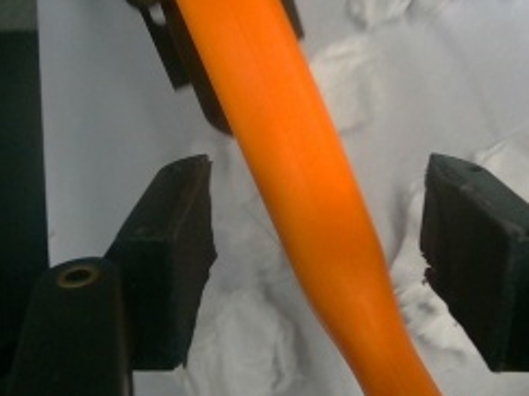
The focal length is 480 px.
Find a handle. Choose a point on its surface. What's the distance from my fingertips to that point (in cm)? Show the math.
Where the fingertips would meet: pixel (313, 192), depth ≈ 11.2 cm
Handle: pixel (294, 155), depth ≈ 8.3 cm
Ahead = object depth - fingertip depth = 8.3 - 11.2 = -2.9 cm
Right of the fingertips ≈ -0.5 cm
Down from the fingertips ≈ -0.8 cm
Distance = sqrt(ahead^2 + right^2 + down^2) = sqrt((-2.9)^2 + (-0.5)^2 + (-0.8)^2) = 3.0 cm
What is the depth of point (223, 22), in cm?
7.9
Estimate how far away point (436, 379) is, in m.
0.17
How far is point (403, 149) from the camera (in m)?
0.20
